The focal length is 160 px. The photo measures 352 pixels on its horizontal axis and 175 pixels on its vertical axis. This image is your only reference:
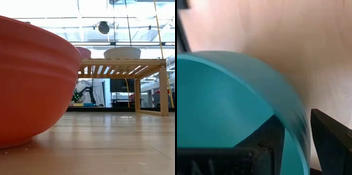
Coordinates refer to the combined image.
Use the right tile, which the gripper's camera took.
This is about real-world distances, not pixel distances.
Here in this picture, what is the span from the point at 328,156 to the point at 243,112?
129 mm

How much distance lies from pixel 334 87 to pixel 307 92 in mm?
26

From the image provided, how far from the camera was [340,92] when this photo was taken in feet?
0.428

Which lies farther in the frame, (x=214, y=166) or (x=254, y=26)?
(x=254, y=26)

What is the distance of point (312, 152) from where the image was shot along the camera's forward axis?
17.7 cm

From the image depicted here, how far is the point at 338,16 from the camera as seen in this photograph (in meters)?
0.108

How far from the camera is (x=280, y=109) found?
0.289 ft

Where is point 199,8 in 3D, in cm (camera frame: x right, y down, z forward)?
(-6.6, -8.1, 16.8)

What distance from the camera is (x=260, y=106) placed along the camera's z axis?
17.8cm

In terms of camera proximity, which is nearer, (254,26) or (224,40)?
(254,26)

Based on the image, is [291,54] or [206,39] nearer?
[291,54]

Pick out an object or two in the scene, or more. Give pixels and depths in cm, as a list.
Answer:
- green bowl (213, 101): 18.2 cm

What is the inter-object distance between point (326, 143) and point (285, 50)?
0.298 ft

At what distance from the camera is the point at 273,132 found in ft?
0.231

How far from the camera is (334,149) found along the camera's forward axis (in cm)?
6.5

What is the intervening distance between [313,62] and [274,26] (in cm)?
4.7

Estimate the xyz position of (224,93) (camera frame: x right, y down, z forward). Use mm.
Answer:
(-45, 7, 183)

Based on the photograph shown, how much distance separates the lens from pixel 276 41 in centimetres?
14.1
